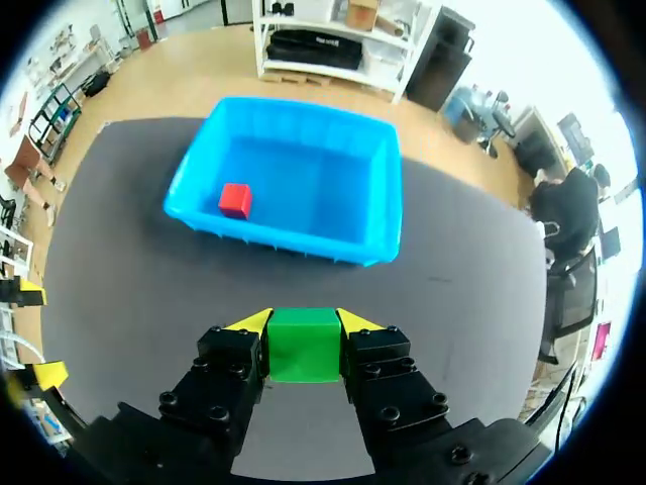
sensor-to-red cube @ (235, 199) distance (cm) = 22.1
